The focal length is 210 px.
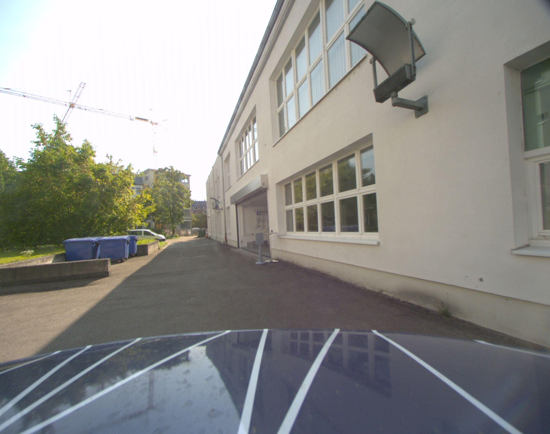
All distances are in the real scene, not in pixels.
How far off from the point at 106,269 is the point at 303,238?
254 inches

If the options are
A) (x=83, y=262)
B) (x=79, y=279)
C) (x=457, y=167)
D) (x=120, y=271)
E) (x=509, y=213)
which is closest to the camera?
(x=509, y=213)

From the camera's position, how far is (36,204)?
11441 millimetres

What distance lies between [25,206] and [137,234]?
48.2 feet

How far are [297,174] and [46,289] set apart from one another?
8084mm

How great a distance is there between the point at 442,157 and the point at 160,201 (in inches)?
1939

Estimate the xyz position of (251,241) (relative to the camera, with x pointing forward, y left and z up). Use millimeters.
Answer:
(15406, 1799, -1791)

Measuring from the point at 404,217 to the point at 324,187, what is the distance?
5086 millimetres

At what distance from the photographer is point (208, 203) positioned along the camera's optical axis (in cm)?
3272

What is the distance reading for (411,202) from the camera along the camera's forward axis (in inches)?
136

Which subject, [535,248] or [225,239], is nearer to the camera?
[535,248]

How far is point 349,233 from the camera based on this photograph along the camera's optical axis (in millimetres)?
10169

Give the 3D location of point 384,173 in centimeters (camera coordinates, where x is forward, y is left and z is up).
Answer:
(388, -193, 78)

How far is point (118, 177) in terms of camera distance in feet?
47.8

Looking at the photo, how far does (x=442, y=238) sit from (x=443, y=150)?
1212 millimetres

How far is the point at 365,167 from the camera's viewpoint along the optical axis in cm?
563

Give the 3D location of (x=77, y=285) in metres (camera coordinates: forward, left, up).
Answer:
(6.08, 6.00, -2.07)

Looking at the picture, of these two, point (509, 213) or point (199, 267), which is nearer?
point (509, 213)

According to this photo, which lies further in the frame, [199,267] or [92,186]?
[92,186]

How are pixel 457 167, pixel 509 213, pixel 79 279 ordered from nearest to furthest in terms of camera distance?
pixel 509 213
pixel 457 167
pixel 79 279

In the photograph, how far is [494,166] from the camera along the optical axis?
2.54 metres

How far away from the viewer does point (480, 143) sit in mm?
2654

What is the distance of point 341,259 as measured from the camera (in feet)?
16.3
